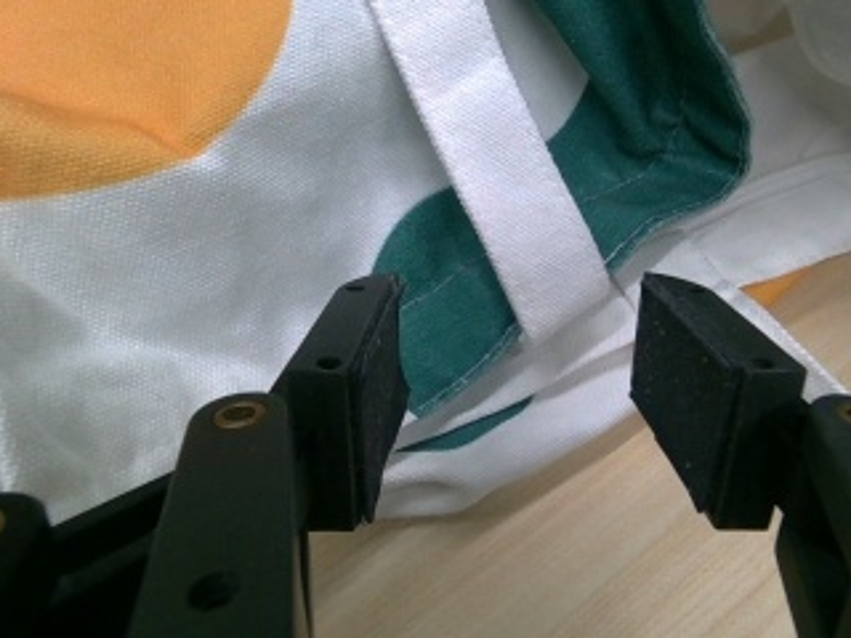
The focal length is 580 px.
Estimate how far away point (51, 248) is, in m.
0.099
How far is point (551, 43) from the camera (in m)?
0.157
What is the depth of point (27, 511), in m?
0.058
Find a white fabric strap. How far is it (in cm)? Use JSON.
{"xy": [440, 35], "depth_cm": 12.6}
